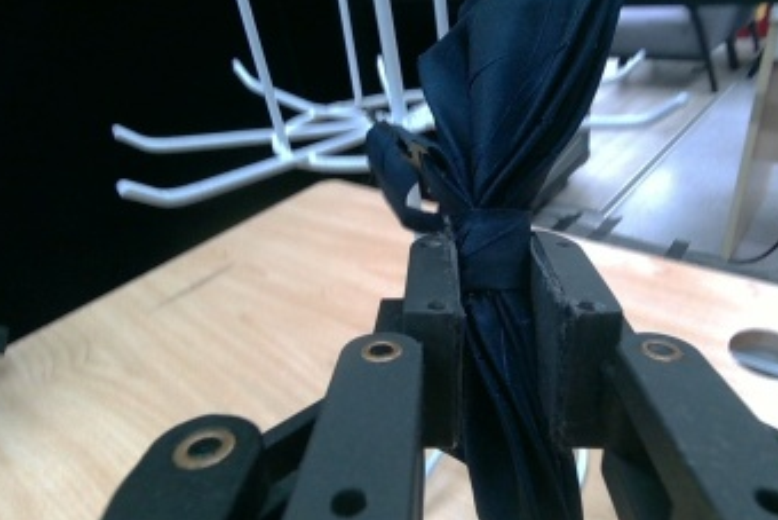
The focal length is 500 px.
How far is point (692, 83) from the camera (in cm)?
297.4
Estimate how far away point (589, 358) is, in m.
0.077
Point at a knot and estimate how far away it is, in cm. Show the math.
Location: (490, 232)
Edges: (490, 208), (494, 288)
Apparent size = √((494 - 490)² + (288 - 208)²) = 80 px
Physical size ≈ 1.7 cm
Depth = focal length · physical size / apparent size = 500 · 1.7 / 80 = 10.6 cm
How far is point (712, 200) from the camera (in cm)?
177.4
